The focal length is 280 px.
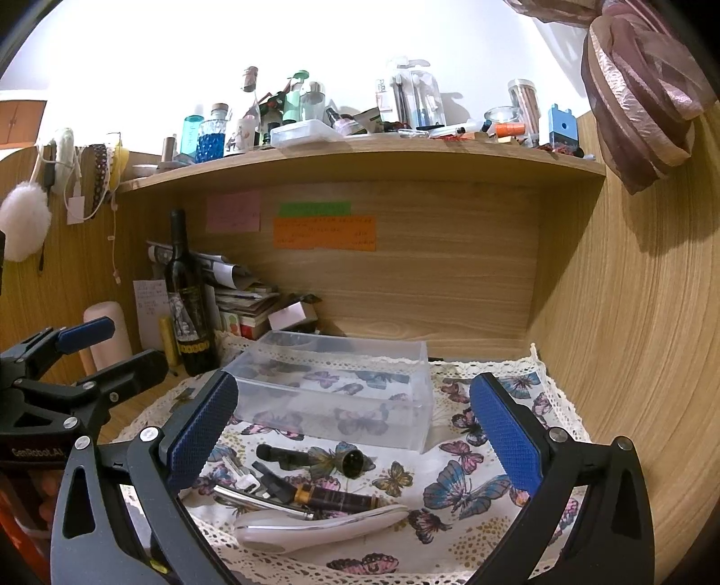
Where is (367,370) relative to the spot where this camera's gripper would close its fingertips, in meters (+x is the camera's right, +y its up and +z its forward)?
(0.024, -0.088, 0.343)

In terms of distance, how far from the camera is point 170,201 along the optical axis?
1.684ft

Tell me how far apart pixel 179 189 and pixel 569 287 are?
2.262 feet

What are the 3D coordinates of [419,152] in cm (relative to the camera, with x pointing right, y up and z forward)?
(7.1, 15.6, 26.2)

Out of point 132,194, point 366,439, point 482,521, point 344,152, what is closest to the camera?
point 482,521

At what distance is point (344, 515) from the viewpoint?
0.663 ft

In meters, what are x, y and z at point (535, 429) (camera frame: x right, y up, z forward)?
(0.055, -0.040, 0.064)

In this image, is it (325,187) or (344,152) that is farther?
(325,187)

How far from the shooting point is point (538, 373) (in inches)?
14.99

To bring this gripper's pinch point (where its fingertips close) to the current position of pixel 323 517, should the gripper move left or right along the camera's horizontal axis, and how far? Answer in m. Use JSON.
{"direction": "left", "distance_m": 0.029}

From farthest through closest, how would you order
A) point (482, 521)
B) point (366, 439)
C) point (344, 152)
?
point (366, 439), point (344, 152), point (482, 521)

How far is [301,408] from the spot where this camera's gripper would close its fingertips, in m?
0.20

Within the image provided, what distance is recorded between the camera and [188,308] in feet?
1.32

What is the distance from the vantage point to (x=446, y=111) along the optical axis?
1.392ft

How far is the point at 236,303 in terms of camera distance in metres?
0.45

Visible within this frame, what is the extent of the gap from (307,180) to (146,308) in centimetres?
40.8

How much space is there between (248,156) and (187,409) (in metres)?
0.31

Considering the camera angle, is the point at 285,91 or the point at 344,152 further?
the point at 285,91

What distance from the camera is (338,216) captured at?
50.5 centimetres

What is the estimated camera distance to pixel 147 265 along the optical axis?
0.47 m

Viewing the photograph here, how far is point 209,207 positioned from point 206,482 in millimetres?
551

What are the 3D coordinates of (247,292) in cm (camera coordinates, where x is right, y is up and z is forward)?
(-19.4, 1.1, 48.6)

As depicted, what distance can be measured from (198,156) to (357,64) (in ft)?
1.21

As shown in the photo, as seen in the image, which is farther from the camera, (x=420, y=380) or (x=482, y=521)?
(x=420, y=380)

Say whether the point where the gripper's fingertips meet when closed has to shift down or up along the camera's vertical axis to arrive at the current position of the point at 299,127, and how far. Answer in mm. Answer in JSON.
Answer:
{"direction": "up", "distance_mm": 217}

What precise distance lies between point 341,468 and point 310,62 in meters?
0.73

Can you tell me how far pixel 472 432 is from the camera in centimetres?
31.0
